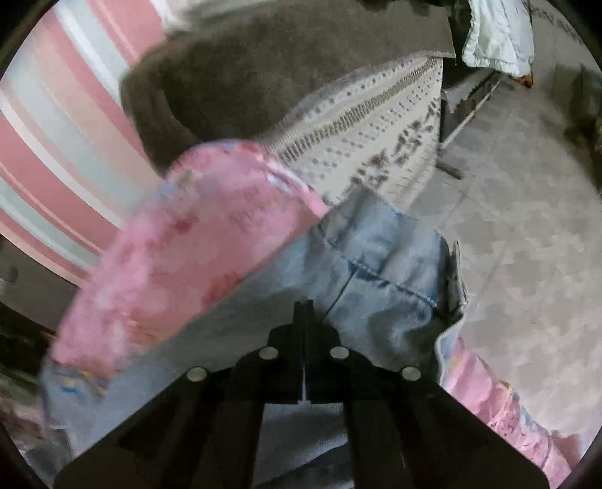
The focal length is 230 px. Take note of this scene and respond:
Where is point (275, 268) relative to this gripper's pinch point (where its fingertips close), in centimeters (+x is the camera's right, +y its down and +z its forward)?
(-1.7, -2.4, 0.9)

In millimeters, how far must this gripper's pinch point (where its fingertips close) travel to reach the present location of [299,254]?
34

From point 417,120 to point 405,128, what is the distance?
0.069 metres

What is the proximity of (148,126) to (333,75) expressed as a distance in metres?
0.281

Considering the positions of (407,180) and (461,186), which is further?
(461,186)

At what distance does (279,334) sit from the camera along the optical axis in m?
0.094

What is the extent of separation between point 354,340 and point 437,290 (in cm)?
5.4

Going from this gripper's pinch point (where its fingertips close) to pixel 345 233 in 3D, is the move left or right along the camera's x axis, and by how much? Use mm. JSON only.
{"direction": "right", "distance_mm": 25}

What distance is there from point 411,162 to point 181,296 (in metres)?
0.753

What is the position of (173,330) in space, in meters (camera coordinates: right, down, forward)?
(-0.097, 0.063, 0.149)

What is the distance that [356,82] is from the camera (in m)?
0.324

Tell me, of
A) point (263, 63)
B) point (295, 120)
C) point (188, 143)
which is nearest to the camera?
point (263, 63)

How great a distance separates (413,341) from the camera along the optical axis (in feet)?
0.329

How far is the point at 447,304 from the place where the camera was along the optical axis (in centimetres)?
10.7

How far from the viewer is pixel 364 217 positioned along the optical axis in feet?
0.449

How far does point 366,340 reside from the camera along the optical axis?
0.106 meters

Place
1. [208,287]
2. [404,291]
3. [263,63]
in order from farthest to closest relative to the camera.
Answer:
1. [263,63]
2. [208,287]
3. [404,291]

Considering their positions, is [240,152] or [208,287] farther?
[240,152]

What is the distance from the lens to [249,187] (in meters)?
0.192

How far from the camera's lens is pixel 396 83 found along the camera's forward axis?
1.268ft

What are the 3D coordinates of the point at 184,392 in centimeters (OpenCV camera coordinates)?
(-3.7, 4.6, 5.6)

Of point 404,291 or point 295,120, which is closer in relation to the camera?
point 404,291

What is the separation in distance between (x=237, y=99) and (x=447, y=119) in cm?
113.7

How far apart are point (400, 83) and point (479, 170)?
885 millimetres

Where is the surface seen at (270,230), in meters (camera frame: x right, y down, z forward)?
(-0.021, -0.012, 0.162)

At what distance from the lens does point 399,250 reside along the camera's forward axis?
0.125 m

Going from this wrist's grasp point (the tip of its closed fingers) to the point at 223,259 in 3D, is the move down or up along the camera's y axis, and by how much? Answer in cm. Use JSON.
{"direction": "up", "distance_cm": 2.8}
